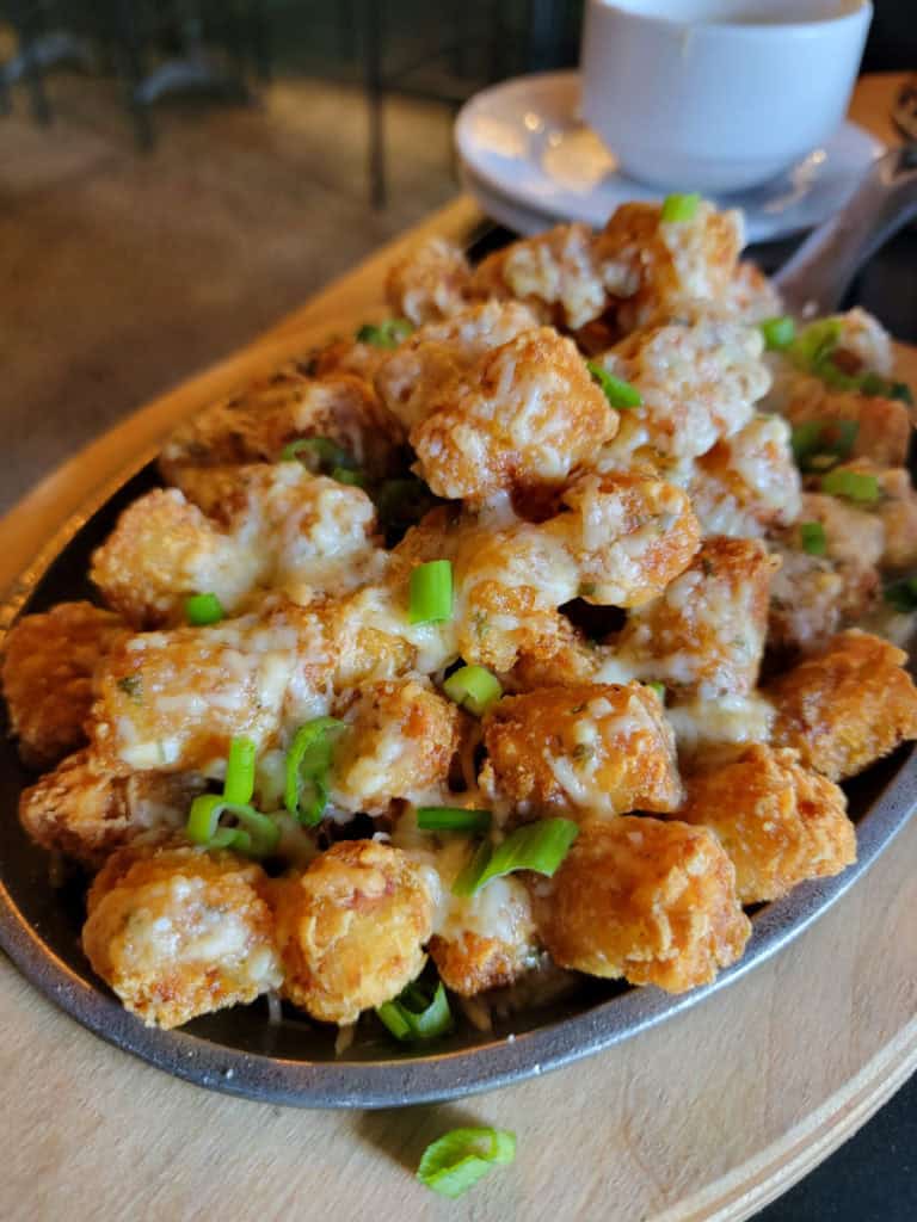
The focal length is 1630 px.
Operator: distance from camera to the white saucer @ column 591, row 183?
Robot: Approx. 50.9 cm.
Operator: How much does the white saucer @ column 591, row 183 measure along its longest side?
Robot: Approx. 12.6 cm.
